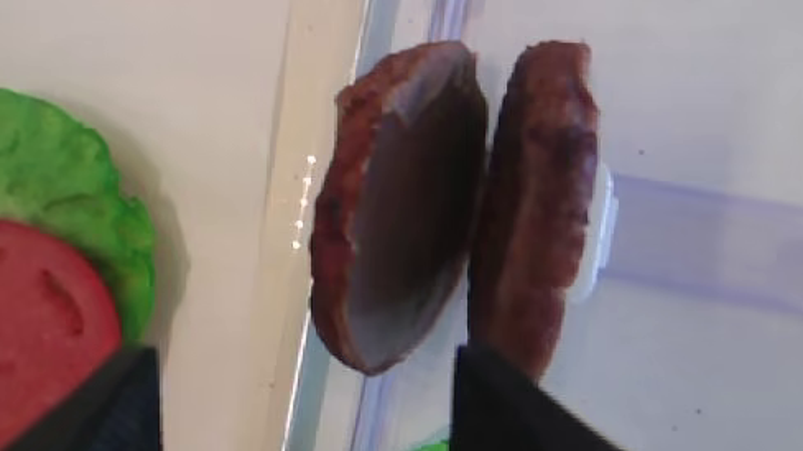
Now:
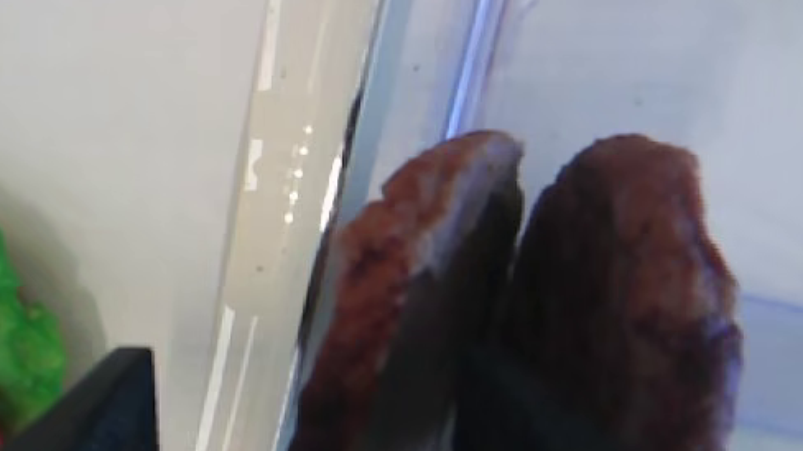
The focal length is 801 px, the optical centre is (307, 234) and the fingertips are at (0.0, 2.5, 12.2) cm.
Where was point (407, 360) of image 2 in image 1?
[385, 179]
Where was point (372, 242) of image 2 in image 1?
[358, 94]
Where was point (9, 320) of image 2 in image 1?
[114, 208]
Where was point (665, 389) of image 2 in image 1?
[546, 171]
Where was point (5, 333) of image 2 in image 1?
[111, 219]
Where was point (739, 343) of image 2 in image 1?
[595, 143]
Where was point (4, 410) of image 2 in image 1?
[111, 276]
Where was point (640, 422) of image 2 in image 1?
[533, 196]
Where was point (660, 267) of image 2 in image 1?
[546, 101]
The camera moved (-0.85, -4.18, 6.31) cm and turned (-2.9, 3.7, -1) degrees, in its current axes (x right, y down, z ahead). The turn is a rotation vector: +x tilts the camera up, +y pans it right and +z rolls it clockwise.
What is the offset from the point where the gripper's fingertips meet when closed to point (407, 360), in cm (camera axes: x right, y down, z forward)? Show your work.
Same point in image 1: (385, 179)
Lens distortion: small
Corrected for the turn = (385, 179) rotated by (2.9, -3.7, 1) degrees = (335, 139)
Disparity in y = 139 - 360 = -221 px
Pixels from centre = 139 - 234 = -95 px
Depth = (focal length · move down - pixels from centre · move ahead) / disparity = (801 · (-4.18) - (-95) · 6.31) / (-221) = (-3348.18 - (-599.45)) / (-221) = -2748.73 / (-221) = 12.4 cm
Right of the camera = (x - centre x) · depth / focal length = (407 - 307) · 12.4 / 801 = 1.5 cm
Down from the camera = (y - centre y) · depth / focal length = (360 - 234) · 12.4 / 801 = 2.0 cm
Offset = (right, down, depth) - fingertips = (1.5, 2.0, 12.4) - (0.0, 2.5, 12.2) = (1.5, -0.5, 0.2) cm
Between the fingers? yes
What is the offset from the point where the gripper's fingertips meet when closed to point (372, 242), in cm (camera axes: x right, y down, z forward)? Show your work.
Same point in image 1: (358, 94)
Lens distortion: small
Corrected for the turn = (358, 94) rotated by (2.9, -3.7, 1) degrees = (309, 53)
Disparity in y = 53 - 242 = -189 px
Pixels from centre = 53 - 234 = -181 px
Depth = (focal length · move down - pixels from centre · move ahead) / disparity = (801 · (-4.18) - (-181) · 6.31) / (-189) = (-3348.18 - (-1142.11)) / (-189) = -2206.07 / (-189) = 11.7 cm
Right of the camera = (x - centre x) · depth / focal length = (372 - 307) · 11.7 / 801 = 0.9 cm
Down from the camera = (y - centre y) · depth / focal length = (242 - 234) · 11.7 / 801 = 0.1 cm
Offset = (right, down, depth) - fingertips = (0.9, 0.1, 11.7) - (0.0, 2.5, 12.2) = (0.9, -2.4, -0.5) cm
Between the fingers? no
